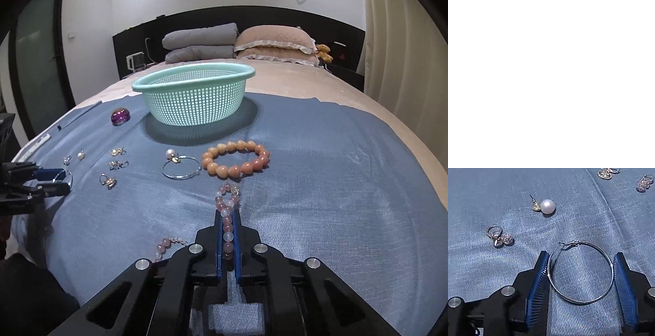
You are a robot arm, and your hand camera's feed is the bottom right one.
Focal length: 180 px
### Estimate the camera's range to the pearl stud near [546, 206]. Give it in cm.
Its depth is about 13.9 cm.

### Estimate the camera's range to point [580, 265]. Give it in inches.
Roughly 4.9 in.

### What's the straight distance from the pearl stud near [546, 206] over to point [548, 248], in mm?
About 33 mm.

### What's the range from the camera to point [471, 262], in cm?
Depth: 13.2 cm.

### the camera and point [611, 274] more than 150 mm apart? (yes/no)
no

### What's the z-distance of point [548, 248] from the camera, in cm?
Point [548, 248] sits about 13.1 cm away.

